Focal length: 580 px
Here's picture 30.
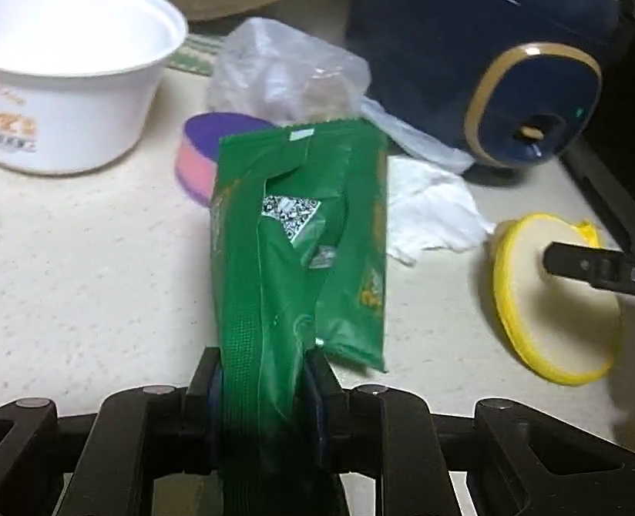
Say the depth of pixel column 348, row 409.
10.8 centimeters
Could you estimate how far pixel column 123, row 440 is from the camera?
8.0 centimeters
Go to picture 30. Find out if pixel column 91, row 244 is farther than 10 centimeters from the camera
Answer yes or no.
yes
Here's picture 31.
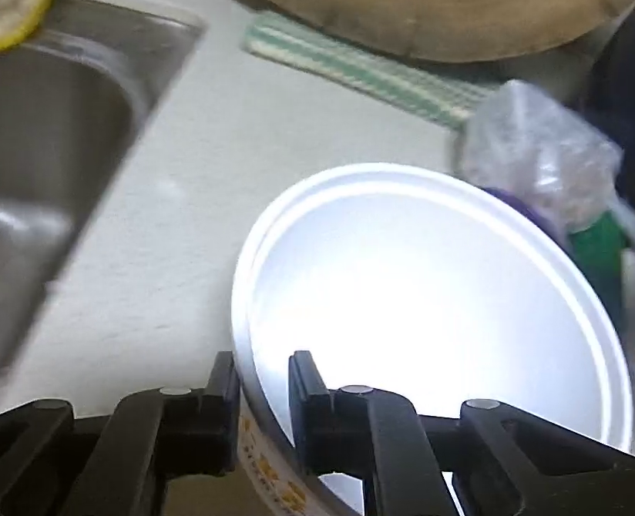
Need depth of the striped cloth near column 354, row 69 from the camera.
41.1 centimeters
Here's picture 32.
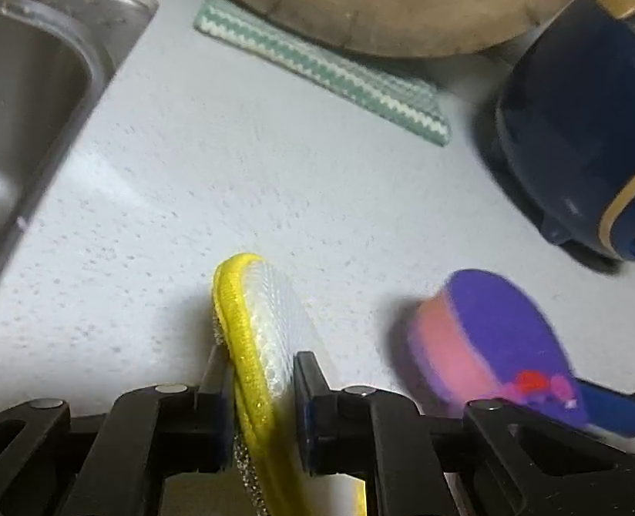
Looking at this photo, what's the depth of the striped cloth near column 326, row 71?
44.8 centimeters
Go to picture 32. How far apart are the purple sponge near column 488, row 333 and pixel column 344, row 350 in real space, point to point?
7.2 centimeters
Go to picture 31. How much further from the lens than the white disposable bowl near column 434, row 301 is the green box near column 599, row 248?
11.1 centimeters
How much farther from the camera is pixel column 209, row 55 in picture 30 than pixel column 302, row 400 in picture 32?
32.2 centimeters
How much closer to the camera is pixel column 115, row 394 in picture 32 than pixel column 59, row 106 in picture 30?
4.9 centimeters
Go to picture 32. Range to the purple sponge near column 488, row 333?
24.4 centimeters
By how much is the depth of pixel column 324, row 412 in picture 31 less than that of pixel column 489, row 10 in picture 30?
23.8 centimeters
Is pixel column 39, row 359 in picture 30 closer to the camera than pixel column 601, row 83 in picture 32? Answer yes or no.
yes
